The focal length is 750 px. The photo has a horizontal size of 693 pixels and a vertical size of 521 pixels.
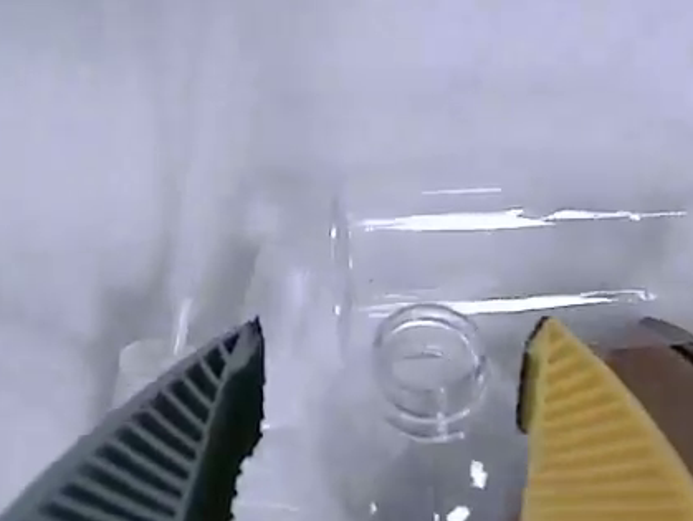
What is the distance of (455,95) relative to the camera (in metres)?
0.182

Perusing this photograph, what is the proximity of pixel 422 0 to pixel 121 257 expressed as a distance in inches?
3.76

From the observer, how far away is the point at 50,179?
0.174 m

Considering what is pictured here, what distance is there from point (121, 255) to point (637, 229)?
5.22 inches

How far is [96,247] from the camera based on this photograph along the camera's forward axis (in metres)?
0.180

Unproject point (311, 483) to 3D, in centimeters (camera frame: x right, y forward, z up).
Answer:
(-1.0, 20.8, -6.1)

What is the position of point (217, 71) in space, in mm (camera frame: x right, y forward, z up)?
(-30, 173, 44)

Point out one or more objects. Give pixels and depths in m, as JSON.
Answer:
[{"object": "uncapped bottle", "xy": [430, 363], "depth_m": 0.201}]

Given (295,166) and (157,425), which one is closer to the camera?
(157,425)

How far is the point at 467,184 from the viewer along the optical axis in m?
0.189

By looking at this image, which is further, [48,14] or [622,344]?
[622,344]

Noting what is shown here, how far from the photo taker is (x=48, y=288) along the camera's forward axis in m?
0.181

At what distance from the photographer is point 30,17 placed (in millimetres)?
163

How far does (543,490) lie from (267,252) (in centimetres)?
10.6

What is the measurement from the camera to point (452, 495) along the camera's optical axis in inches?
8.48

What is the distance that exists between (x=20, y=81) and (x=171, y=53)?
1.37 inches

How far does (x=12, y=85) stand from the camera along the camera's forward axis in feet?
0.547
